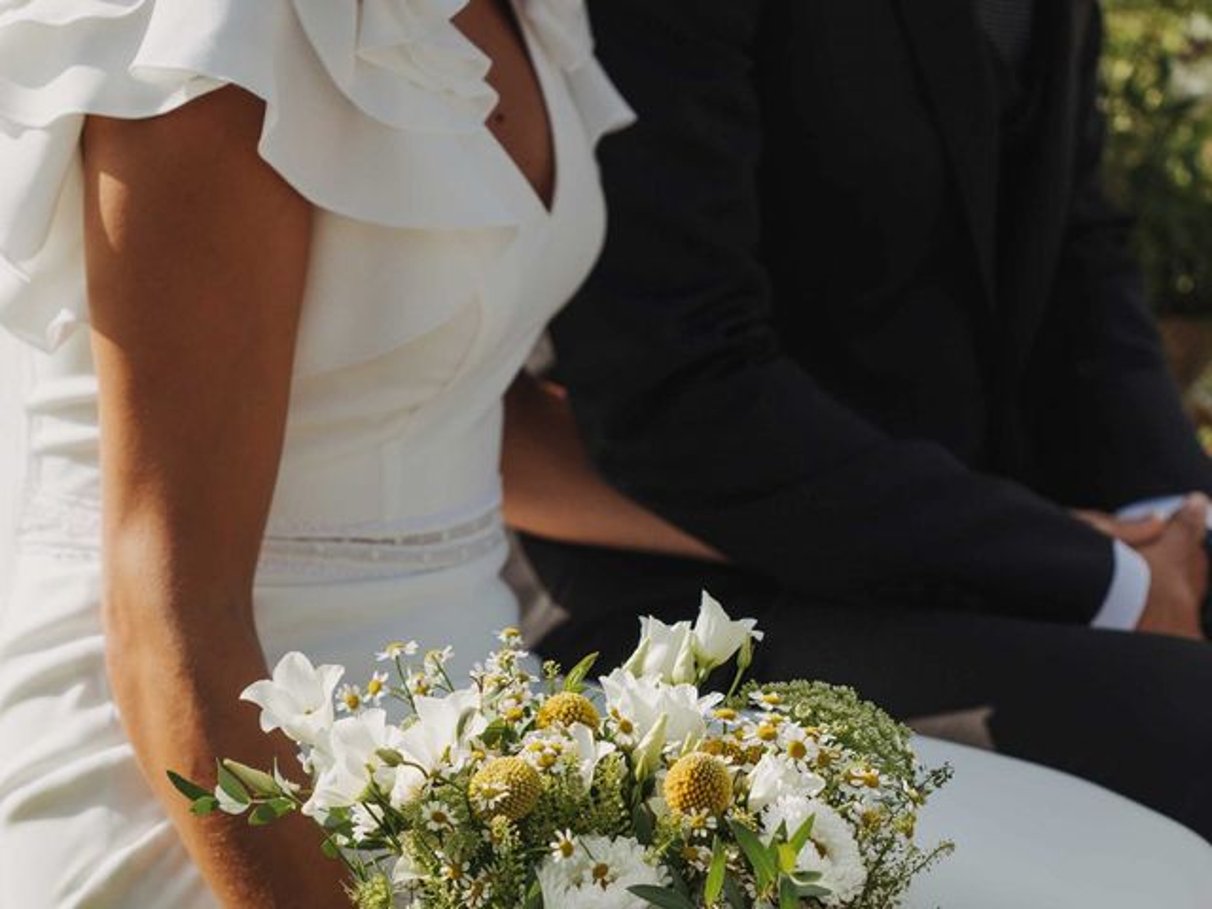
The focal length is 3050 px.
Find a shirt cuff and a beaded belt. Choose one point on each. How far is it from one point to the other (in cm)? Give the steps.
Shirt cuff: at (1125, 591), depth ≈ 202.5 cm
Beaded belt: at (286, 548), depth ≈ 161.5 cm
Offset across the image ≈ 51.5 cm
Depth offset = 202.5 − 161.5 = 41.0 cm
Straight-line distance = √(offset across the image² + depth offset²) = √(51.5² + 41.0²) = 65.8 cm
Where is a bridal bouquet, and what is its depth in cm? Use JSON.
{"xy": [591, 783], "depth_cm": 125.5}
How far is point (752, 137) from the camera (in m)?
2.002
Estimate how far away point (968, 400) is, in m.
2.135
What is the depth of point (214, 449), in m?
1.461
